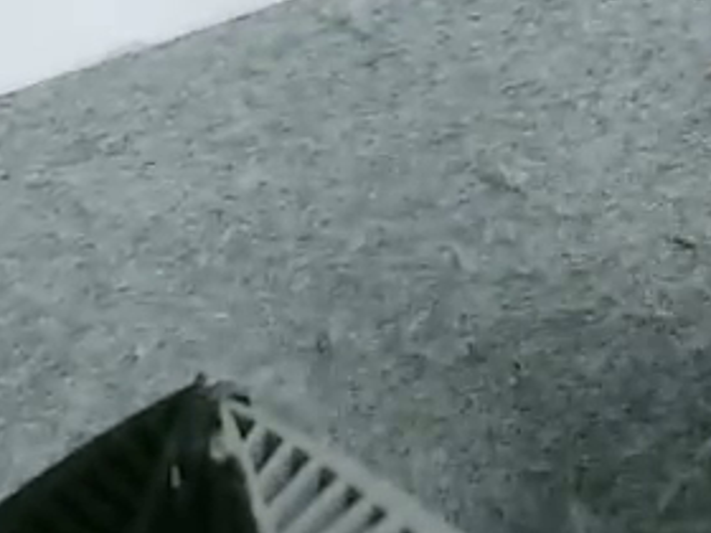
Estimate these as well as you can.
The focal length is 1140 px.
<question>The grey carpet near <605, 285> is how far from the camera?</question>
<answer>11.5 inches</answer>
